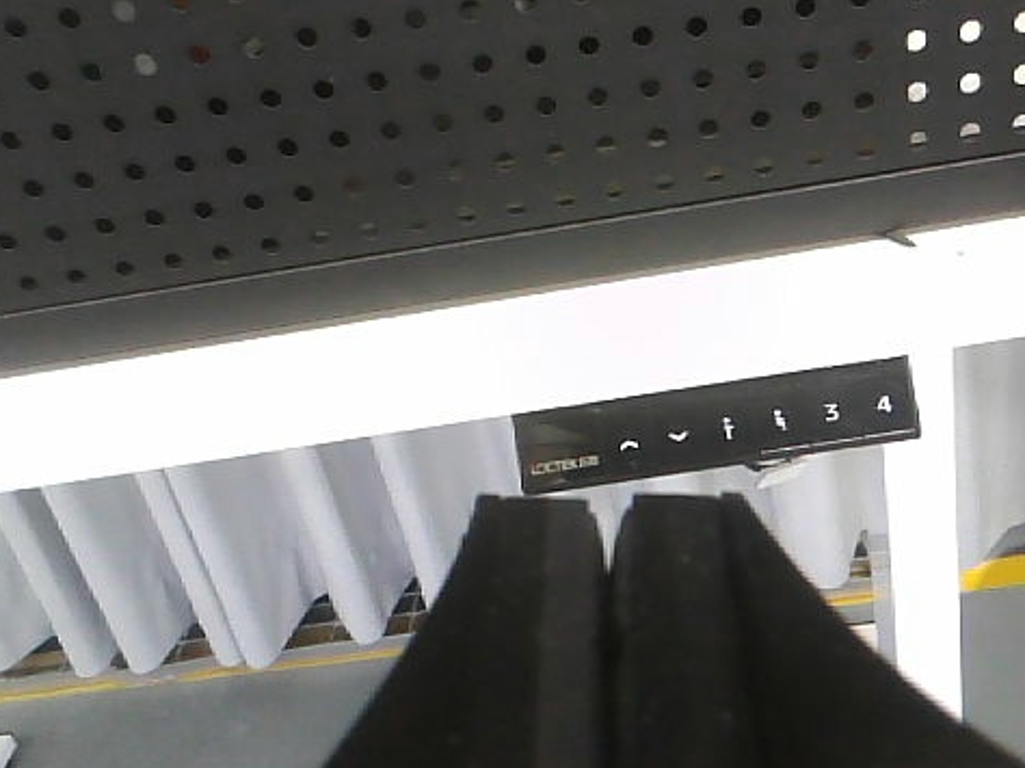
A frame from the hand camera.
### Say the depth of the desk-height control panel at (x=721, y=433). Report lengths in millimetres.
343

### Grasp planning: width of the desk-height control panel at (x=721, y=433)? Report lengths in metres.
0.026

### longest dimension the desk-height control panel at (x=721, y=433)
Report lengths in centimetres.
12.7

